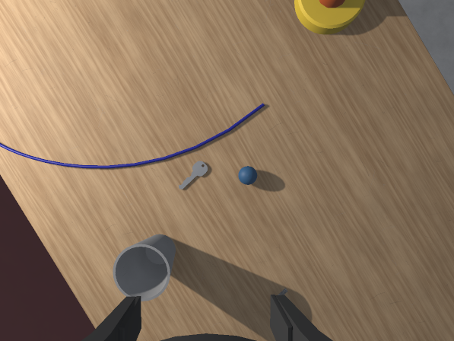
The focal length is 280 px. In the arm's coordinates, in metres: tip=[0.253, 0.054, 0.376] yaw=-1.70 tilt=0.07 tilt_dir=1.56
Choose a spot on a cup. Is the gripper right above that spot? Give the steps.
Cup: at (145, 267)
Going straight down, the gripper lands at: (218, 215)
Gap right in the image ≈ -0.102 m
Gap up in the image ≈ -0.071 m
Image right, in the arm's axes = (cos(yaw), sin(yaw)) = (cos(-1.70), sin(-1.70)) = (-0.129, -0.992)
Image up, in the arm's axes = (-sin(yaw), cos(yaw)) = (0.992, -0.129)
Move = gap right × image right + gap up × image up = -0.102 × (-0.129, -0.992) + (-0.071) × (0.992, -0.129) = (-0.057, 0.110) m
Target = tip + move = (0.253, 0.054) + (-0.057, 0.110) = (0.196, 0.164) m
Length of the move = √((-0.057)² + 0.110²) = 0.124 m
Lined up (within 0.02 m)? 0.124 ≥ 0.02, so no
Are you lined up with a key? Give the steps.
Key: at (195, 172)
Going straight down, the gripper lands at: (218, 215)
Gap right in the image ≈ -0.033 m
Gap up in the image ≈ 0.063 m
Image right, in the arm's axes = (cos(yaw), sin(yaw)) = (cos(-1.70), sin(-1.70)) = (-0.129, -0.992)
Image up, in the arm's axes = (-sin(yaw), cos(yaw)) = (0.992, -0.129)
Move = gap right × image right + gap up × image up = -0.033 × (-0.129, -0.992) + 0.063 × (0.992, -0.129) = (0.067, 0.025) m
Target = tip + move = (0.253, 0.054) + (0.067, 0.025) = (0.320, 0.079) m
Length of the move = √(0.067² + 0.025²) = 0.072 m
Lined up (within 0.02 m)? 0.072 ≥ 0.02, so no
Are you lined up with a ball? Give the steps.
Ball: at (247, 175)
Going straight down, the gripper lands at: (218, 215)
Gap right in the image ≈ 0.040 m
Gap up in the image ≈ 0.060 m
Image right, in the arm's axes = (cos(yaw), sin(yaw)) = (cos(-1.70), sin(-1.70)) = (-0.129, -0.992)
Image up, in the arm's axes = (-sin(yaw), cos(yaw)) = (0.992, -0.129)
Move = gap right × image right + gap up × image up = 0.040 × (-0.129, -0.992) + 0.060 × (0.992, -0.129) = (0.054, -0.047) m
Target = tip + move = (0.253, 0.054) + (0.054, -0.047) = (0.307, 0.007) m
Length of the move = √(0.054² + (-0.047)²) = 0.072 m
Lined up (within 0.02 m)? 0.072 ≥ 0.02, so no
